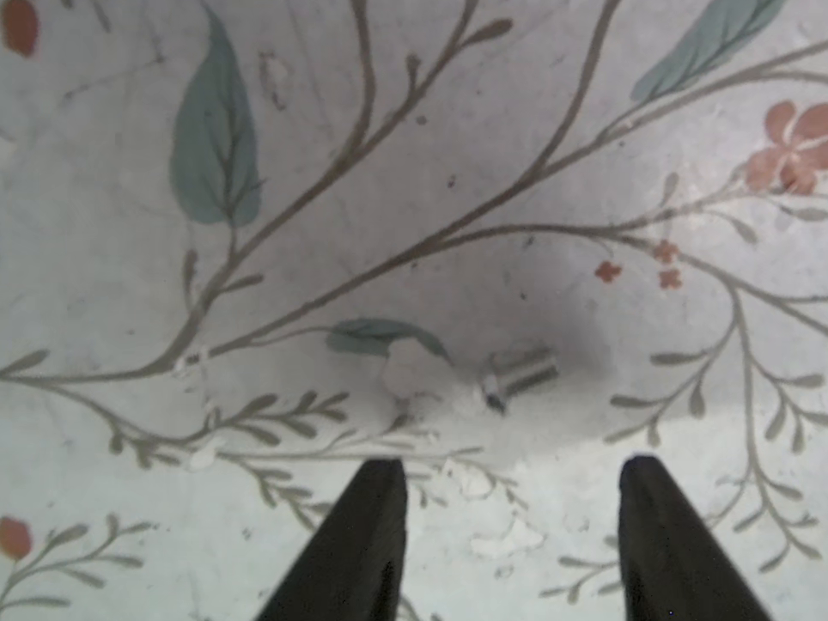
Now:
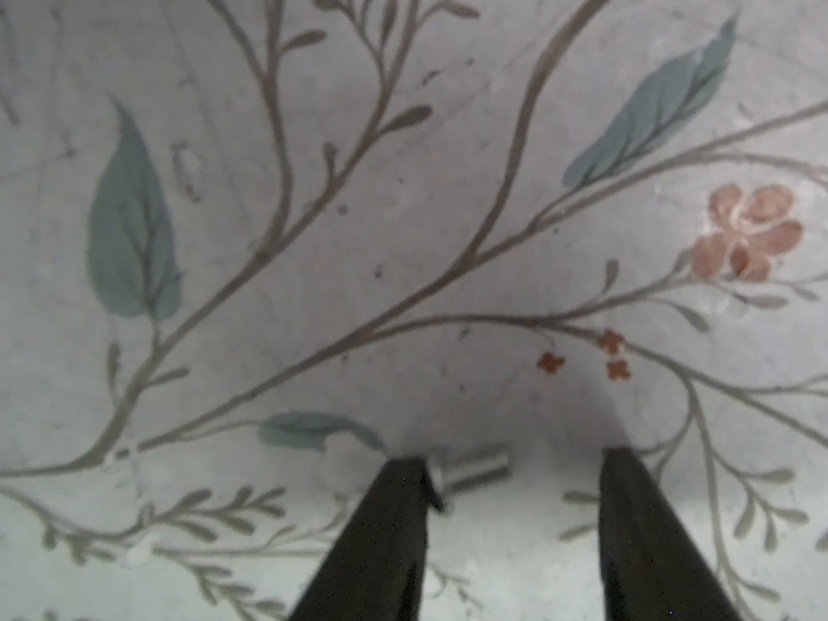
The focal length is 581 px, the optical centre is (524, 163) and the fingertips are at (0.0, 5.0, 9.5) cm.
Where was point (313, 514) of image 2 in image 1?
[373, 419]
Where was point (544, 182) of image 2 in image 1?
[613, 96]
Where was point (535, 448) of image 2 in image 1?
[588, 354]
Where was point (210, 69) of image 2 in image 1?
out of view
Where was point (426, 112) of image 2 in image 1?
[507, 25]
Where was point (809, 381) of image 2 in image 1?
out of view
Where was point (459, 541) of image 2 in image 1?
[509, 444]
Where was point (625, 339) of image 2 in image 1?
[678, 249]
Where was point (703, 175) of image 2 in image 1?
[762, 92]
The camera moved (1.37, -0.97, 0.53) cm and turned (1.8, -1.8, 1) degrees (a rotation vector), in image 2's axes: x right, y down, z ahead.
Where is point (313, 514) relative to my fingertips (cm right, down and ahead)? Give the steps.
Same point in image 1: (373, 419)
Lens distortion: small
Corrected for the turn = (373, 419) rotated by (-1.8, 1.8, -1) degrees = (395, 442)
Parallax in x = 395 - 313 = 82 px
Pixels from centre = 395 - 524 = -129 px
Depth = (focal length * move right - pixels from centre * move ahead) / parallax = (581 * 1.37 - (-129) * 0.53) / 82 = (795.97 - (-68.37)) / 82 = 864.34 / 82 = 10.5 cm
Right of the camera ≈ -3.8 cm
Down from the camera ≈ 6.0 cm
From the fingertips = (right, down, depth) - fingertips = (-3.8, 6.0, 10.5) - (0.0, 5.0, 9.5) = (-3.8, 1.0, 1.0) cm
Would the fingertips close on that exact spot? maybe
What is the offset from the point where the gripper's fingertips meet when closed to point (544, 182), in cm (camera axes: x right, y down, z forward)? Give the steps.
Same point in image 1: (613, 96)
Lens distortion: small
Corrected for the turn = (613, 96) rotated by (-1.8, 1.8, -1) degrees = (630, 112)
Parallax in x = 630 - 544 = 86 px
Pixels from centre = 630 - 524 = 106 px
Depth = (focal length * move right - pixels from centre * move ahead) / parallax = (581 * 1.37 - 106 * 0.53) / 86 = (795.97 - 56.18) / 86 = 739.79 / 86 = 8.6 cm
Right of the camera = (x - centre x) * depth / focal length = (544 - 524) * 8.6 / 581 = 0.3 cm
Down from the camera = (y - centre y) * depth / focal length = (182 - 163) * 8.6 / 581 = 0.3 cm
From the fingertips = (right, down, depth) - fingertips = (0.3, 0.3, 8.6) - (0.0, 5.0, 9.5) = (0.3, -4.7, -0.9) cm
Would the fingertips close on that exact spot? no
